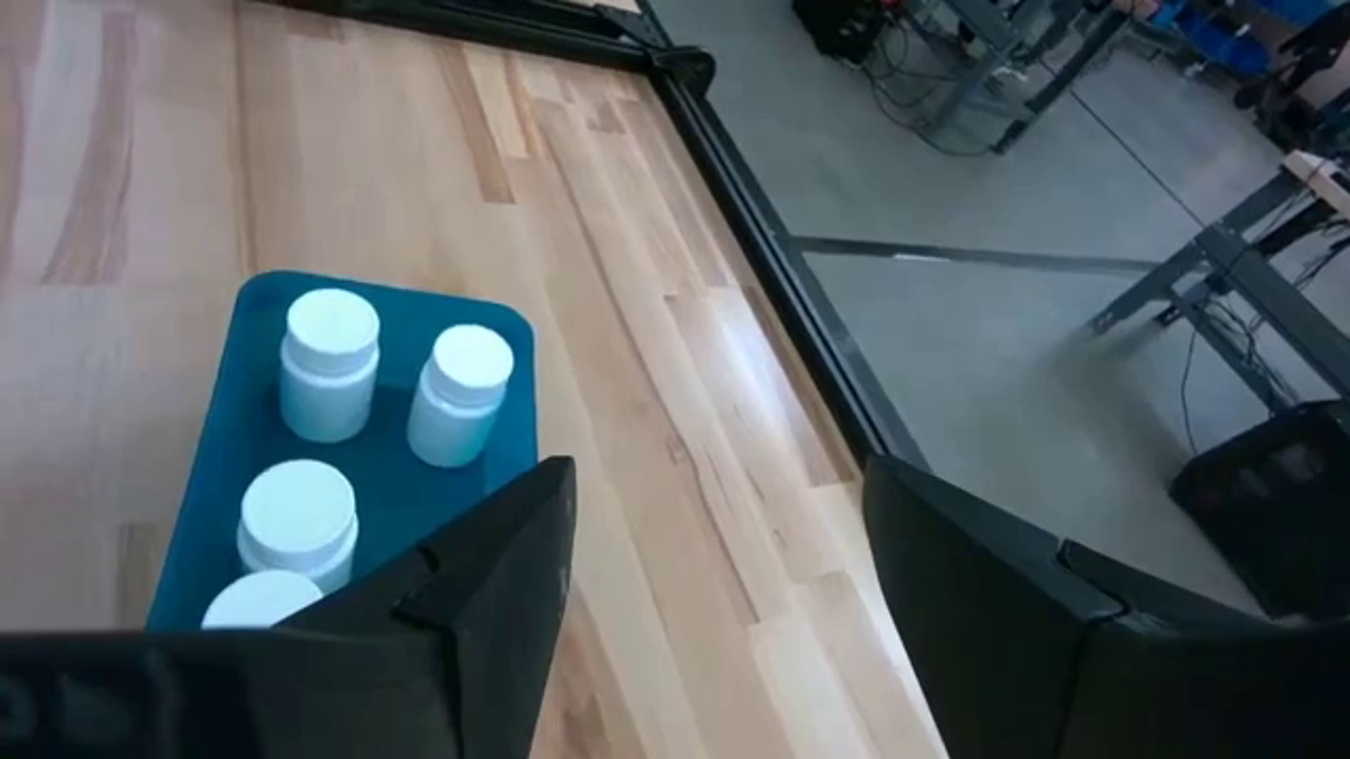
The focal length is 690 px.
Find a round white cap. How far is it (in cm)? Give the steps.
Location: (330, 317)
Opposite edges: (332, 289), (332, 374)
Apparent span = 374 − 289 = 85 px
Real span ≈ 3.7 cm
Distance = focal length × real span ÷ apparent span = 690 × 3.7 ÷ 85 = 30.0 cm
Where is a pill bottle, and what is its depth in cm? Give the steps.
Location: (298, 515)
Opposite edges: (289, 571), (311, 461)
Apparent span = √((311 − 289)² + (571 − 461)²) = 112 px
Real span ≈ 3.9 cm
Distance = focal length × real span ÷ apparent span = 690 × 3.9 ÷ 112 = 24.0 cm
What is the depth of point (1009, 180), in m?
3.348
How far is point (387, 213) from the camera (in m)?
0.436
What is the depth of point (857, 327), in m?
2.094
